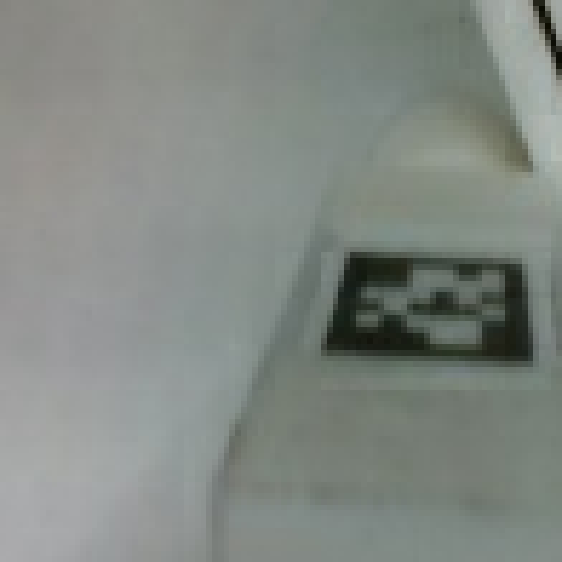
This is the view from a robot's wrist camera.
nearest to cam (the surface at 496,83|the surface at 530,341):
surface at 530,341
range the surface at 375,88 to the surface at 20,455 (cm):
8
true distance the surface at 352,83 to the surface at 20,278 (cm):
6
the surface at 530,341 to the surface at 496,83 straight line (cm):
7
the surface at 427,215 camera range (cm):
10
